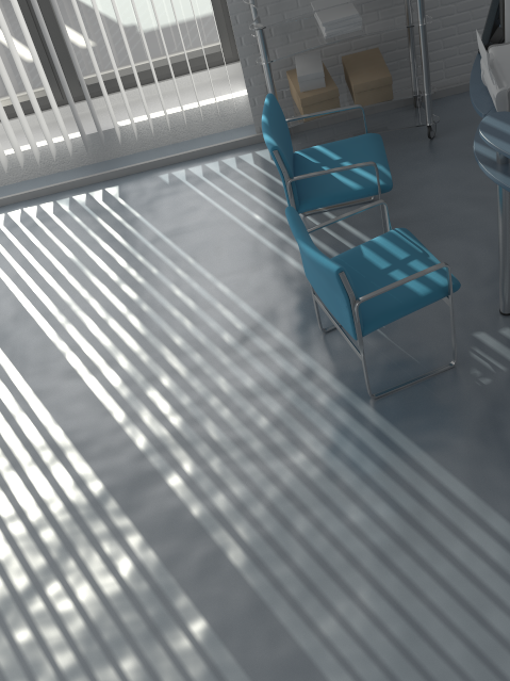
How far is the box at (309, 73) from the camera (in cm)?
499.1
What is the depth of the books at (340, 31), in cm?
485.5
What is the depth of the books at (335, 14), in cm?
479.7
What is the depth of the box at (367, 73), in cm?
504.7
